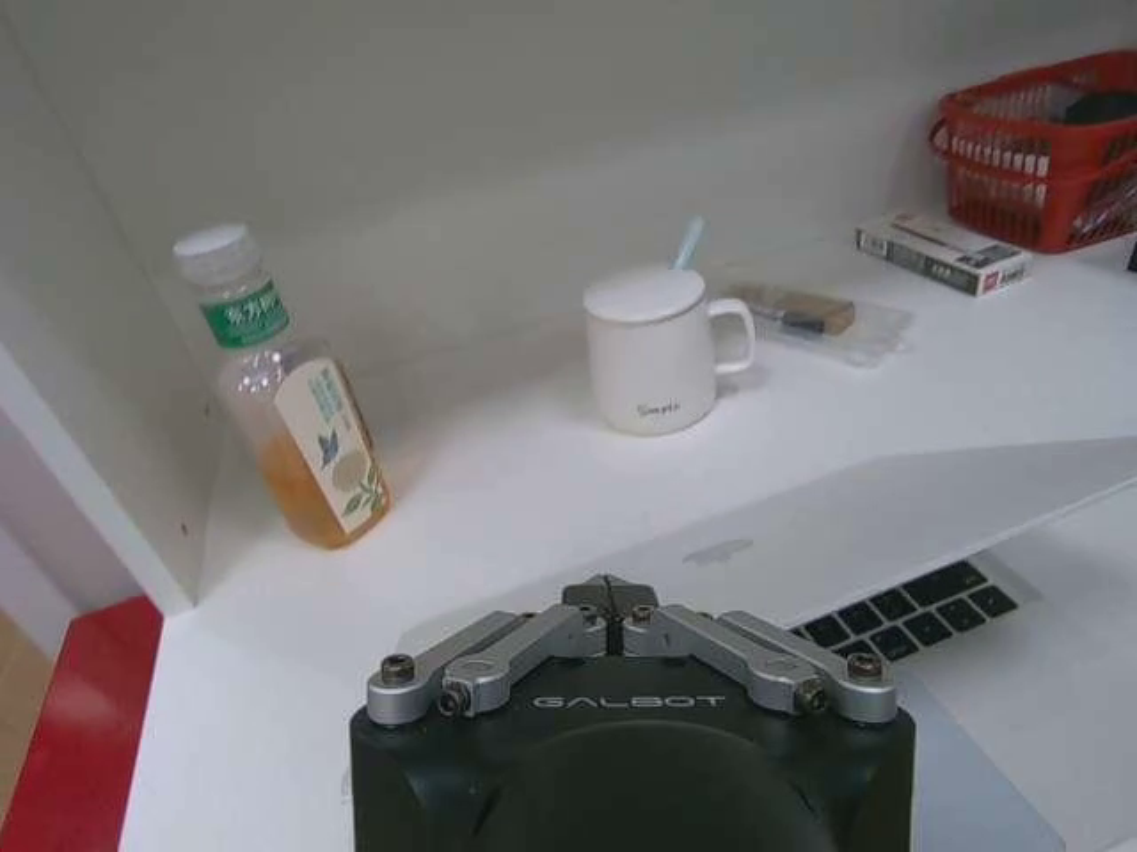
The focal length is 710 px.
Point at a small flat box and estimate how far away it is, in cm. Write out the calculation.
Pixel: (942, 251)
Endpoints: (865, 224), (1016, 281)
Apparent size = sqrt((1016 - 865)^2 + (281 - 224)^2) = 161 px
Real size: about 13.7 cm
Depth = focal length * real size / apparent size = 710 * 13.7 / 161 = 60.4 cm
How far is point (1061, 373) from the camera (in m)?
0.46
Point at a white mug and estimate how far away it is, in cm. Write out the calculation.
Pixel: (654, 347)
Endpoints: (591, 379), (738, 300)
Apparent size = sqrt((738 - 591)^2 + (379 - 300)^2) = 167 px
Real size: about 10.9 cm
Depth = focal length * real size / apparent size = 710 * 10.9 / 167 = 46.3 cm
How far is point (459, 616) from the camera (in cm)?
37.1
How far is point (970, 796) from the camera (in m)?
0.26
